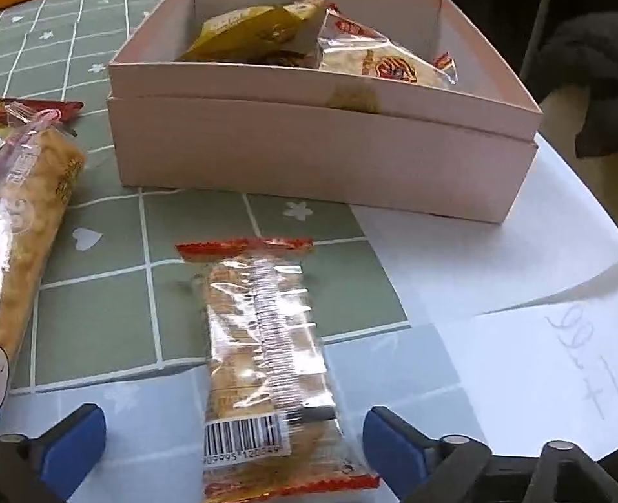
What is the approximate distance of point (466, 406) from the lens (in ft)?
0.560

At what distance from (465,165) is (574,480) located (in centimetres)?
16.9

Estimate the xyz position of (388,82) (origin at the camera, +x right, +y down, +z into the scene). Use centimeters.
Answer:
(3.5, -7.1, 19.5)

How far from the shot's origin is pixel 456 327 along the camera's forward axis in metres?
0.196

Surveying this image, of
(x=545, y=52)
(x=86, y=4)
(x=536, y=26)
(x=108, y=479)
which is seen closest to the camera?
(x=108, y=479)

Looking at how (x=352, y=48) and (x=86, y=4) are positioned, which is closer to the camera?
(x=352, y=48)

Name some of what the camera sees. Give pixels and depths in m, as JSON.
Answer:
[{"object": "cracker pack", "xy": [266, 355], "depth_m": 0.147}]

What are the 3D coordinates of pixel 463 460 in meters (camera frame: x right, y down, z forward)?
(0.031, 0.038, 0.082)

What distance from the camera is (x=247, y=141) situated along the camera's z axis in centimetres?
21.4

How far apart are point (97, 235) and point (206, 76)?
8.6cm

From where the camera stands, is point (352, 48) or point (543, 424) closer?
point (543, 424)

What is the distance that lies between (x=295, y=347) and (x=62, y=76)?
29.6 centimetres

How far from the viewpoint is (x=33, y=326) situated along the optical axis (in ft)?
0.554

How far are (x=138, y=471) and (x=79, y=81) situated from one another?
28.8 cm

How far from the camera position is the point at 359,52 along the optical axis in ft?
0.839

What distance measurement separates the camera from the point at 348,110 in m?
0.203

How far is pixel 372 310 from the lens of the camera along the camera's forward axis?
195mm

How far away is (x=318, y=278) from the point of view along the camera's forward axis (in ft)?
0.666
